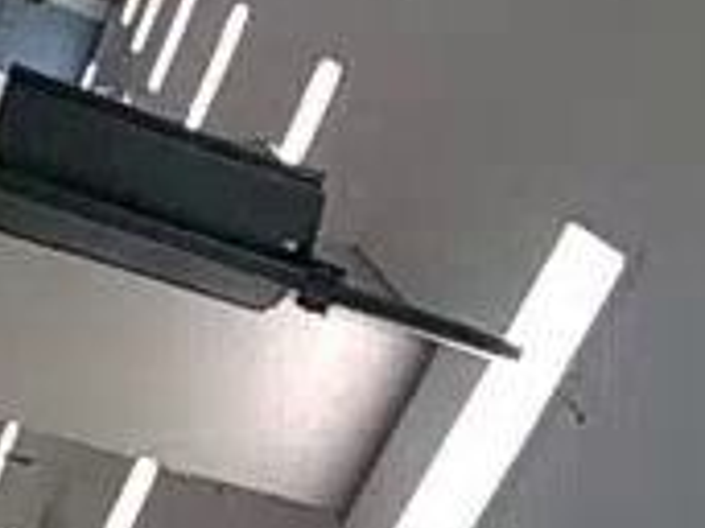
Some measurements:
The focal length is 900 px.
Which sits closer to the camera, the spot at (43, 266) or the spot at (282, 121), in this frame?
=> the spot at (43, 266)
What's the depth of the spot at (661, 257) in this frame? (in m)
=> 2.20 m
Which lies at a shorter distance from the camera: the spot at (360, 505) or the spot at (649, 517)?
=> the spot at (649, 517)
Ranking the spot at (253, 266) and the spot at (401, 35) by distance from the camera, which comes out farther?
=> the spot at (401, 35)
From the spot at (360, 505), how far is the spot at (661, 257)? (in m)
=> 1.31 m
